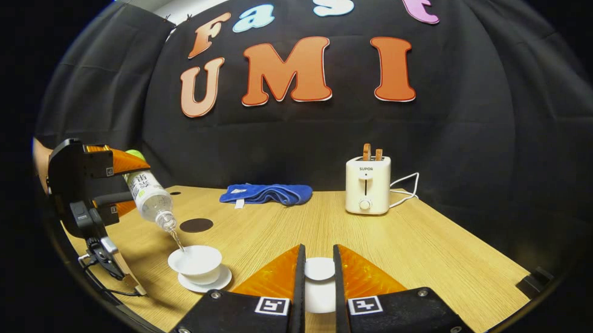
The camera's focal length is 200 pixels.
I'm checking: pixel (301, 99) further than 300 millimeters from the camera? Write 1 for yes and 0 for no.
1
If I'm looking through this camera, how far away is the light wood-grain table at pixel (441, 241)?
The light wood-grain table at pixel (441, 241) sits about 272 millimeters away.
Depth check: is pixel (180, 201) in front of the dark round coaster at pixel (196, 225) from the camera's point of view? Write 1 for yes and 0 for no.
0
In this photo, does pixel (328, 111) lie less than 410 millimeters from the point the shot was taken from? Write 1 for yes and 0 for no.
0
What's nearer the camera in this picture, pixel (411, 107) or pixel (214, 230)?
Pixel (214, 230), I think.
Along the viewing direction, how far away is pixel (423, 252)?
Somewhere near 257 millimeters.
